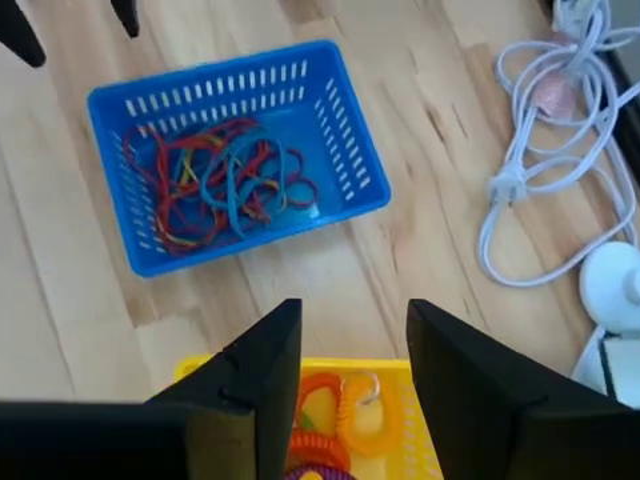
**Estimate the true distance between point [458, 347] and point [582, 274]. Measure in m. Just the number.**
0.297

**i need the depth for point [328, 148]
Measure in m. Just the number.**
0.311

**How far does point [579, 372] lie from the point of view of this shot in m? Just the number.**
0.310

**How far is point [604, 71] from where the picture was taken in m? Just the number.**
0.329

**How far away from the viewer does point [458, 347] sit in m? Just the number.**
0.076

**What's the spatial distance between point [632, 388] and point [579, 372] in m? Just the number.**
0.091

